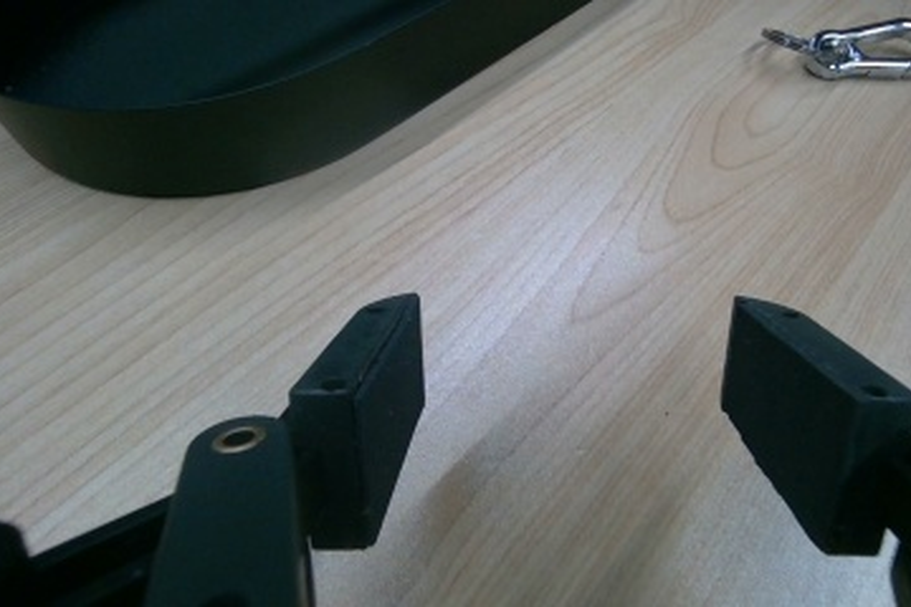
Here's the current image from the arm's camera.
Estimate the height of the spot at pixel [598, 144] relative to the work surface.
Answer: Around 0.0 in
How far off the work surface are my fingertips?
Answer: Around 0.8 in
